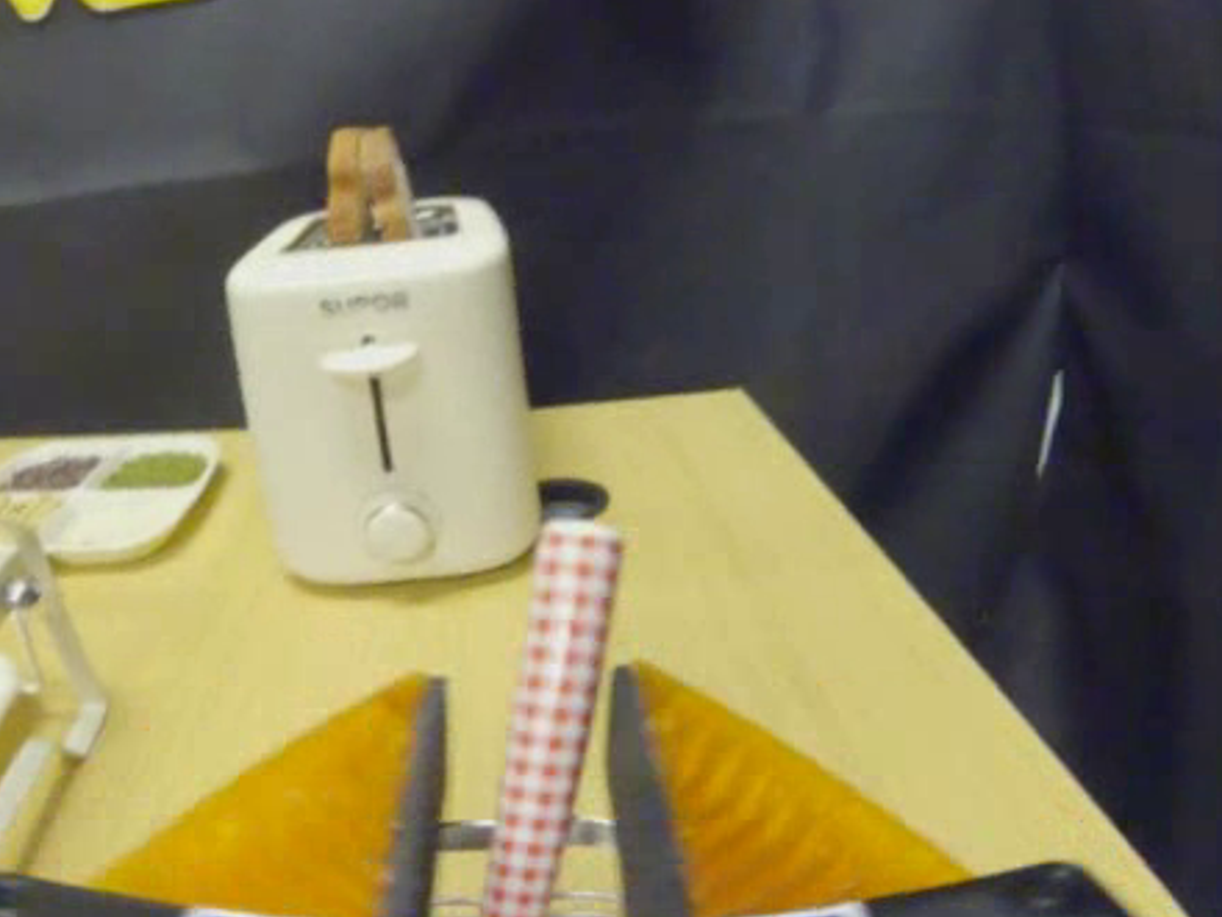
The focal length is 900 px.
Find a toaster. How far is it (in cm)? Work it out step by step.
Position in the image: (376, 326)
Edges: (244, 413), (522, 376)
Span in the image = sqrt((522 - 244)^2 + (413 - 376)^2) = 280 px
Real span: about 12.1 cm
Distance = focal length * real span / span in the image = 900 * 12.1 / 280 = 38.9 cm
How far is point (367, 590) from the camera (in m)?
0.394
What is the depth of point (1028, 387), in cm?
75.3
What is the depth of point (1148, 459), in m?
0.595
